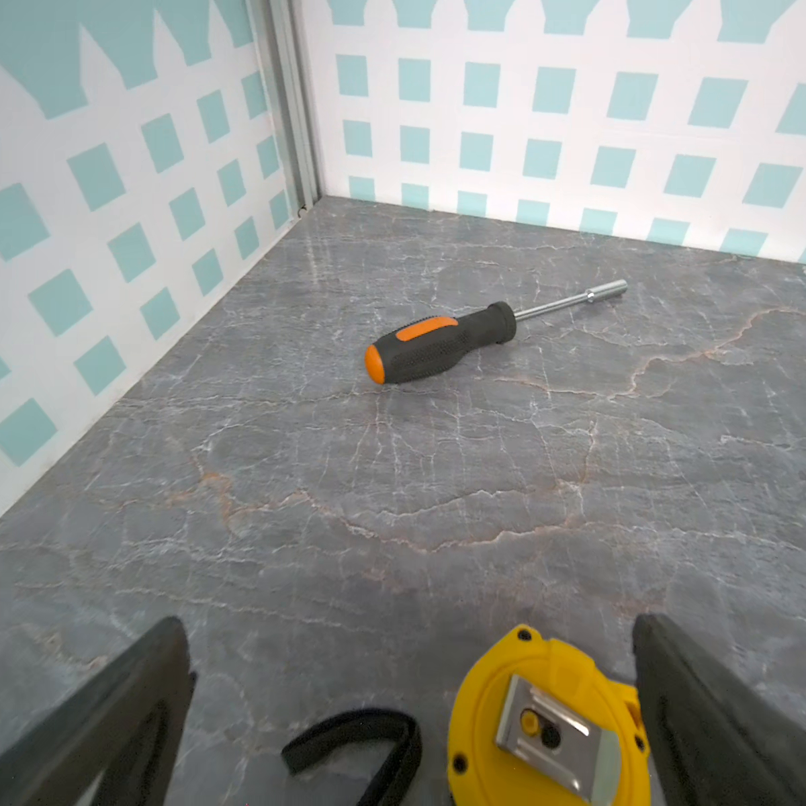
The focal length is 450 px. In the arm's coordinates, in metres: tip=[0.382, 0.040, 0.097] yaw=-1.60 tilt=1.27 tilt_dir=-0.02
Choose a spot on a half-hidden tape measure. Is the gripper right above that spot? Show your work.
Half-hidden tape measure: pixel (549, 740)
Where the gripper would land: (410, 738)
Gap right in the image ≈ 0.041 m
Gap up in the image ≈ -0.005 m
Image right, in the arm's axes = (cos(yaw), sin(yaw)) = (cos(-1.60), sin(-1.60)) = (-0.029, -1.000)
Image up, in the arm's axes = (-sin(yaw), cos(yaw)) = (1.000, -0.029)
Move = gap right × image right + gap up × image up = 0.041 × (-0.029, -1.000) + (-0.005) × (1.000, -0.029) = (-0.006, -0.041) m
Goal = tip + move = (0.382, 0.040) + (-0.006, -0.041) = (0.376, -0.001) m
Length of the move = √((-0.006)² + (-0.041)²) = 0.041 m
Lined up (within 0.02 m)? 0.041 ≥ 0.02, so no
